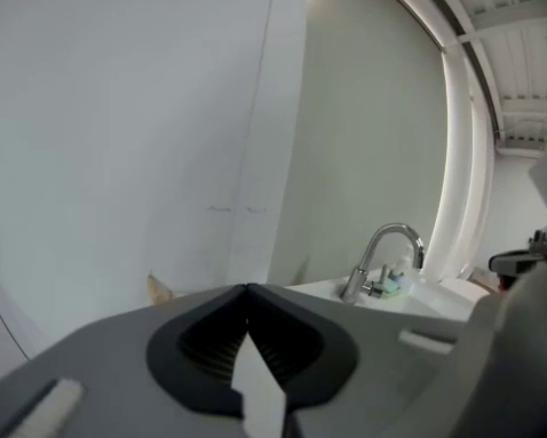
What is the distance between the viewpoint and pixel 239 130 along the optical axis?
29.2cm

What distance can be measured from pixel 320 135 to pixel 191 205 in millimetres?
464

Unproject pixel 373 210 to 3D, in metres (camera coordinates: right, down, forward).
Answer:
(0.445, -0.029, 0.739)

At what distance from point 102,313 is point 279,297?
48.7 centimetres

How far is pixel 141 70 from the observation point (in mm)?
185

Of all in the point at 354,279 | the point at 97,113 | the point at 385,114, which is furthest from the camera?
the point at 385,114

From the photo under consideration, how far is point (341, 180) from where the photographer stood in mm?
613

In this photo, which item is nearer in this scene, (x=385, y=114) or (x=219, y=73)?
(x=219, y=73)

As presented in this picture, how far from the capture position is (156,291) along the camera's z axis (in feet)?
0.548

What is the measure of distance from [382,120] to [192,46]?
2.514 ft

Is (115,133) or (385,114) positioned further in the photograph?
(385,114)

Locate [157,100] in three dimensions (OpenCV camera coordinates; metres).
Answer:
(-0.197, -0.210, 0.216)

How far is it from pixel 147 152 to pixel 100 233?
0.630 ft

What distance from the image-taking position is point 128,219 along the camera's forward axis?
253 mm

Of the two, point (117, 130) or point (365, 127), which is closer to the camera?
point (117, 130)

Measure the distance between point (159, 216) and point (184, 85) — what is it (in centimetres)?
25.2

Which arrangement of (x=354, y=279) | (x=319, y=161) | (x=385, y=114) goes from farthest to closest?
(x=385, y=114)
(x=319, y=161)
(x=354, y=279)

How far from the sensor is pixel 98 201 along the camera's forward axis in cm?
22.0

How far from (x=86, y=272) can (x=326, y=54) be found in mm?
963

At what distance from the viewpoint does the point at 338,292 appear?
19.74 inches

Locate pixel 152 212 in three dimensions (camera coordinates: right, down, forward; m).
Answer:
(-0.221, -0.009, 0.269)

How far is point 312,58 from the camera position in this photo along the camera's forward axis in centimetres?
44.8

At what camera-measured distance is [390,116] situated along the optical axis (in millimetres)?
659
